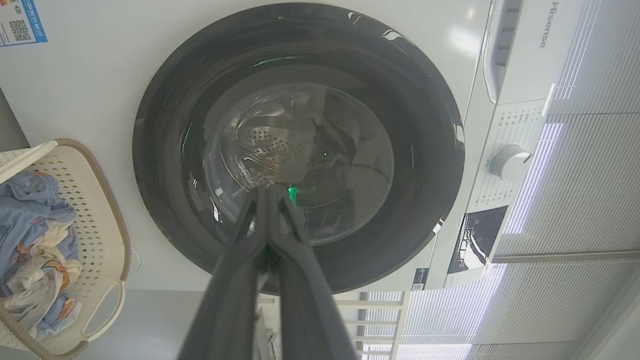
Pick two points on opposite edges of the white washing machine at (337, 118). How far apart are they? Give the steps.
True size ≈ 77.0 cm
Endpoints: (24, 133), (547, 108)
Apparent size = √((547 − 24)² + (133 − 108)²) = 524 px
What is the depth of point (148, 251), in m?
0.592
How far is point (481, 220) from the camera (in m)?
0.503
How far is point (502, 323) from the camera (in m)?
1.876
